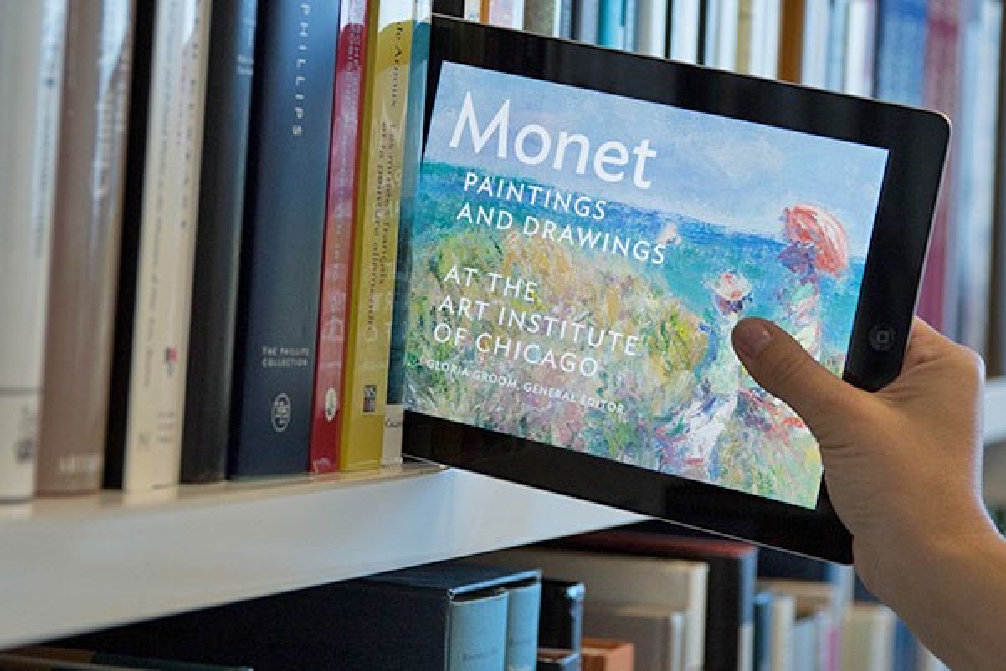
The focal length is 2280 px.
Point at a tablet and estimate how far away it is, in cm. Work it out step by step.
Pixel: (648, 273)
Endpoints: (402, 243), (914, 303)
Span in the image = sqrt((914 - 402)^2 + (303 - 243)^2) = 516 px
Real span ≈ 21.6 cm
Depth = focal length * real span / span in the image = 2280 * 21.6 / 516 = 95.4 cm
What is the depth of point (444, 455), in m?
0.954
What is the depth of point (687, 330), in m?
0.964
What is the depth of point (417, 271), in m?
0.958
